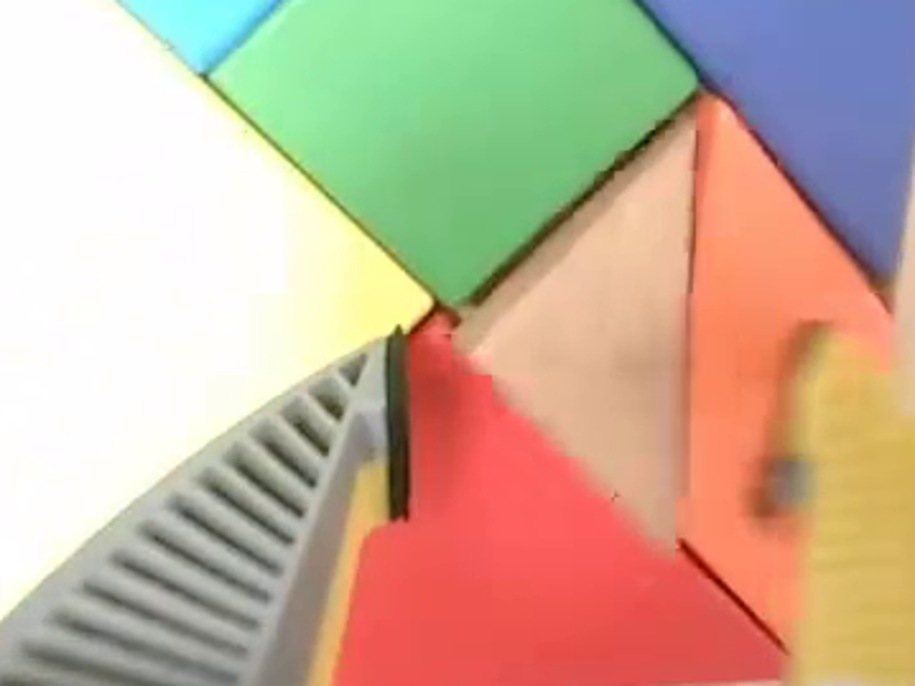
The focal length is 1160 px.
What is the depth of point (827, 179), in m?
0.13
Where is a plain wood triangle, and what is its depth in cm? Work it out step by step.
Pixel: (579, 337)
Opposite edges: (465, 321), (684, 329)
Size in pixels = √((684 - 465)² + (329 - 321)²) = 219 px
Real size ≈ 2.4 cm
Depth = focal length · real size / size in pixels = 1160 · 2.4 / 219 = 12.7 cm
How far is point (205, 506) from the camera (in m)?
0.10
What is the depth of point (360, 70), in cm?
11.7
